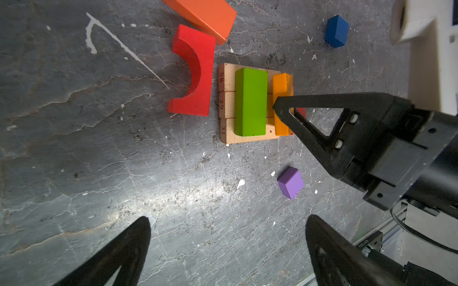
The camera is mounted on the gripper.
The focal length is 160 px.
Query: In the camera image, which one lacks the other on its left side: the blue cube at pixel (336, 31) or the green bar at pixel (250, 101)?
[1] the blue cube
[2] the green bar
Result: [2]
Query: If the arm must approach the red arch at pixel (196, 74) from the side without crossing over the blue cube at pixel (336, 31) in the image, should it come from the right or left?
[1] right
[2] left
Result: [2]
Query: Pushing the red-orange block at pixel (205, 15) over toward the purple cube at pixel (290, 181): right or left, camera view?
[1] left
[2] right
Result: [2]
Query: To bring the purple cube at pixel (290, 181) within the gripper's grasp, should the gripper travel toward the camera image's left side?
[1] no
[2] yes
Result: [1]
